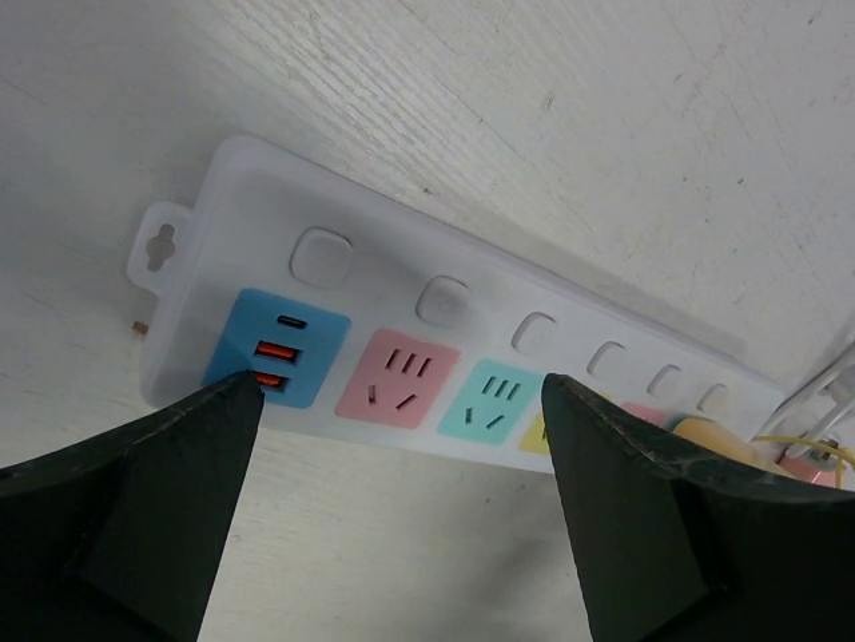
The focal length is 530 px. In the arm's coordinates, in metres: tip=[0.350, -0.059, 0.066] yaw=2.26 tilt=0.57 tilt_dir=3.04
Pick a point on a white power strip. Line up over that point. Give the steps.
White power strip: at (388, 328)
Where the gripper would land: (377, 356)
Error right in the picture ≈ 0.003 m
Error up in the picture ≈ 0.009 m
Picture right, in the arm's axes = (cos(yaw), sin(yaw)) = (cos(2.26), sin(2.26)) = (-0.636, 0.772)
Picture up, in the arm's axes = (-sin(yaw), cos(yaw)) = (-0.772, -0.636)
Move = error right * picture right + error up * picture up = 0.003 * (-0.636, 0.772) + 0.009 * (-0.772, -0.636) = (-0.009, -0.003) m
Goal = tip + move = (0.350, -0.059) + (-0.009, -0.003) = (0.341, -0.062) m
Length of the move = sqrt((-0.009)^2 + (-0.003)^2) = 0.009 m
Lined up already (within 0.02 m)? 0.009 < 0.02, so yes
